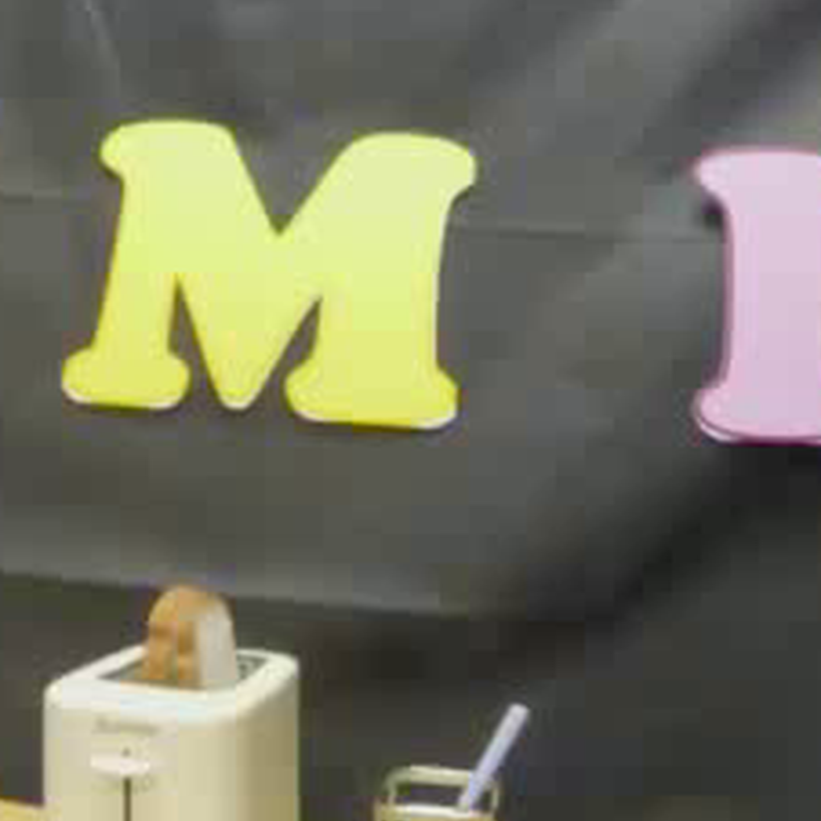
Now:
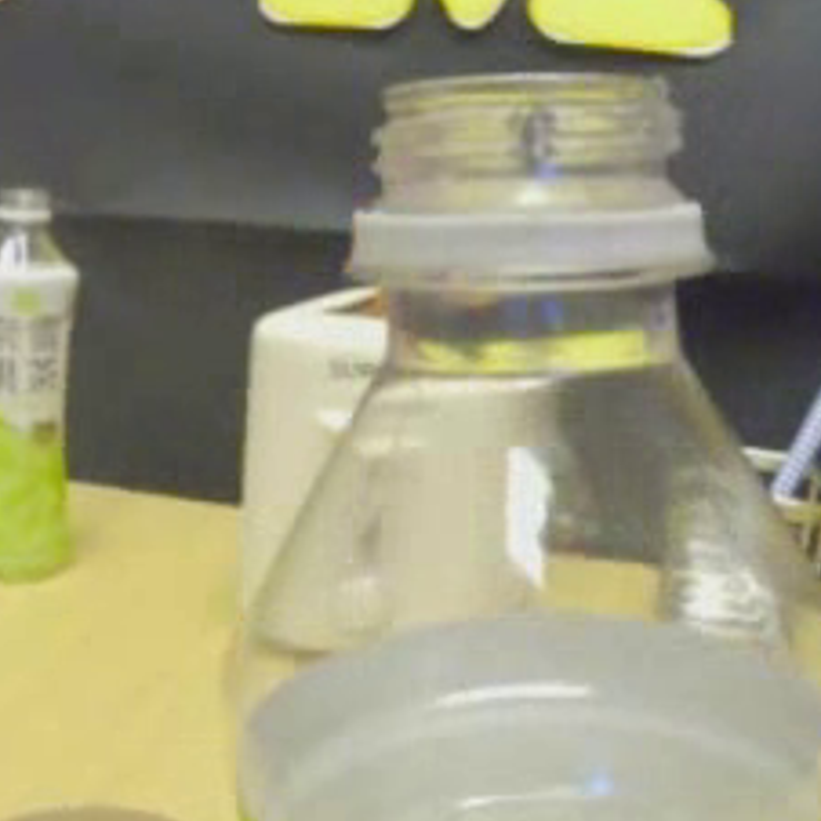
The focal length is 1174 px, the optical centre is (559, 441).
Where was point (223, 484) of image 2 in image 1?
[33, 795]
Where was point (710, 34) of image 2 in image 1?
[438, 408]
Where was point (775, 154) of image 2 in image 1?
[496, 512]
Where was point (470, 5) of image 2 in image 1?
[236, 387]
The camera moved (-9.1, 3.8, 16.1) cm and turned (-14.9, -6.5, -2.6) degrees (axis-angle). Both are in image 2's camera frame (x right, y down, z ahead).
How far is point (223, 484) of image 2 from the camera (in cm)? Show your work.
Same point in image 1: (33, 795)
Lens distortion: too large to triangulate
Depth by eye ≈ 80.6 cm
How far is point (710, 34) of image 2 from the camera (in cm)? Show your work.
Same point in image 1: (438, 408)
Lens distortion: too large to triangulate
Depth by eye ≈ 74.3 cm
